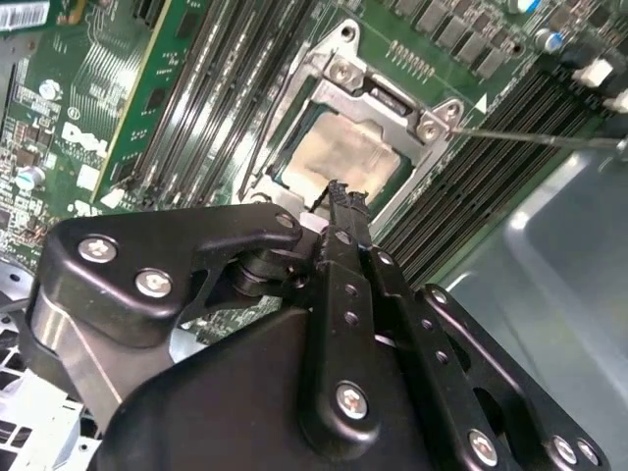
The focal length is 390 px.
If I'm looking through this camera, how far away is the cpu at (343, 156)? 17.1 cm
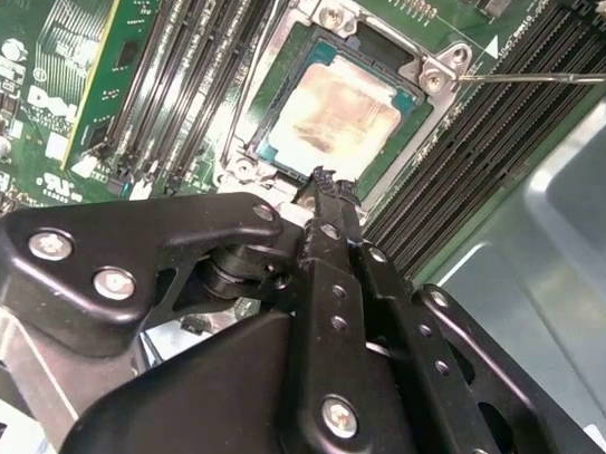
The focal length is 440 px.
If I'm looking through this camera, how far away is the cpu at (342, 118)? 17.6 cm
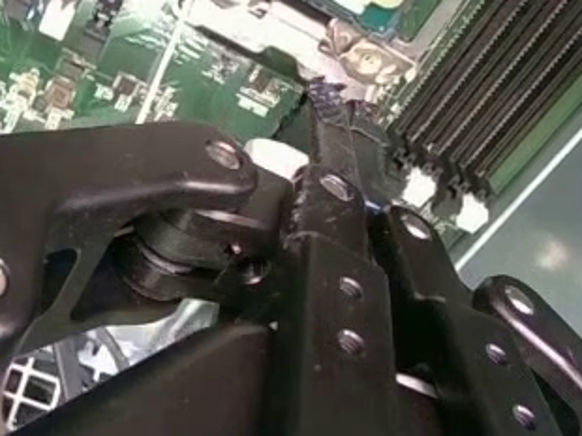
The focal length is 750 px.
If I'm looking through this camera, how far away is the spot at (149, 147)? 10.7 cm
